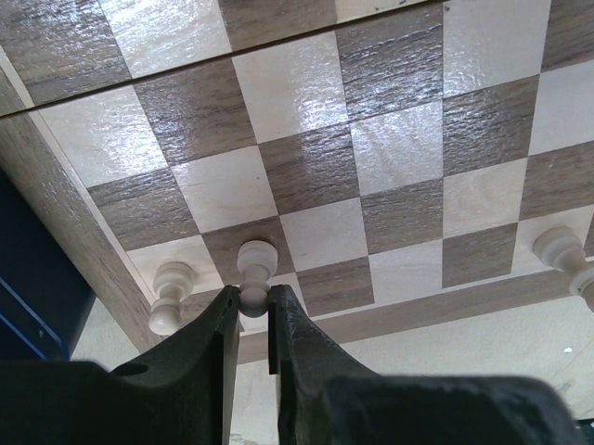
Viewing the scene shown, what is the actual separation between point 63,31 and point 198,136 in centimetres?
4.6

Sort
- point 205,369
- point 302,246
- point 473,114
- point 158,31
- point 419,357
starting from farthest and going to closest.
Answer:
1. point 419,357
2. point 302,246
3. point 473,114
4. point 158,31
5. point 205,369

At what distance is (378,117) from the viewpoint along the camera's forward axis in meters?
0.130

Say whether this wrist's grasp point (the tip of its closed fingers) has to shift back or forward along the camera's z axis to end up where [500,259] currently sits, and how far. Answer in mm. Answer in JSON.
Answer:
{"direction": "forward", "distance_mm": 26}

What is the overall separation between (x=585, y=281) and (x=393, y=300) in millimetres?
72

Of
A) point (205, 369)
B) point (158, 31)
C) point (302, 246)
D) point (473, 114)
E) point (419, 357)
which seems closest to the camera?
point (205, 369)

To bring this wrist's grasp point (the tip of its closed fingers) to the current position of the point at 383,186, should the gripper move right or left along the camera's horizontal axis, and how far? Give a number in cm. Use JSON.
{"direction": "right", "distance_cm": 4.5}

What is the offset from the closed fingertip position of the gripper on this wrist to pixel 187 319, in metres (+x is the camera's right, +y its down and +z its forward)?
(-0.036, 0.017, 0.028)

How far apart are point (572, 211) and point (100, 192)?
18.0 cm

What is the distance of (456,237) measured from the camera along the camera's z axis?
0.164 m

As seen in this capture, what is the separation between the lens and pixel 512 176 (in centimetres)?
14.9

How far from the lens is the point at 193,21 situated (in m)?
0.108

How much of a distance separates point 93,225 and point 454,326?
0.664 feet

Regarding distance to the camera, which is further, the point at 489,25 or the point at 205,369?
the point at 489,25

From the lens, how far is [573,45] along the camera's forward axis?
0.405ft

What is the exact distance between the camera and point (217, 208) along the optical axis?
14.4 centimetres

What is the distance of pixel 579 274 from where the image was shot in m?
0.150

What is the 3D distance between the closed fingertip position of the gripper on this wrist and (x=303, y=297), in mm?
34

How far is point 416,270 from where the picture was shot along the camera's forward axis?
0.173 meters

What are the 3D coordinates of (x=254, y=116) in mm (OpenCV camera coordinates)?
(-13, -33, 126)

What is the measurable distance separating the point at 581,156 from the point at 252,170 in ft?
0.389

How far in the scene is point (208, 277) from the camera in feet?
0.536

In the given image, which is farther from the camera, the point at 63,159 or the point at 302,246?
the point at 302,246

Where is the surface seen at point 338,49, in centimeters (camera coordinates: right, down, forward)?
(1.2, -5.0, 11.7)

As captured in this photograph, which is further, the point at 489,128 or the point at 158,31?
the point at 489,128

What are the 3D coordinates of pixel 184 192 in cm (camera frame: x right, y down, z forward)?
(-4.0, -1.1, 13.9)

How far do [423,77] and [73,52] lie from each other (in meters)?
0.103
